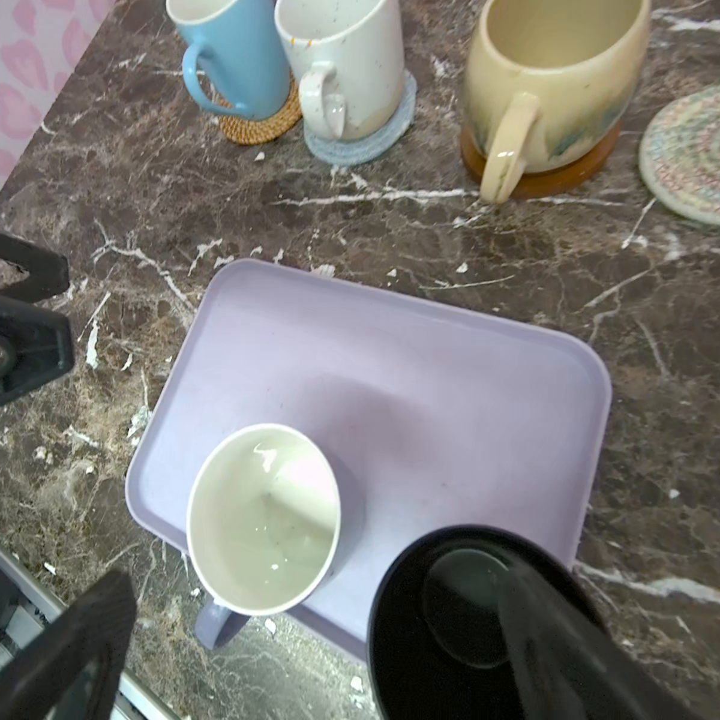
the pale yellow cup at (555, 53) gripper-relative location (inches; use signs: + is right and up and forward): 6.7, 5.4, 10.8
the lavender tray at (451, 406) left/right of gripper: right
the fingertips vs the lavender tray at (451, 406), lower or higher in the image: lower
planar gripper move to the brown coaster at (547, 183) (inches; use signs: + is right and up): 6.8, 2.4
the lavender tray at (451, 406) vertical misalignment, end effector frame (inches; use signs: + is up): -2.5
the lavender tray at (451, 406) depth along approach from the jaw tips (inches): 6.7
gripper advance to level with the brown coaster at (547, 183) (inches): 9.9
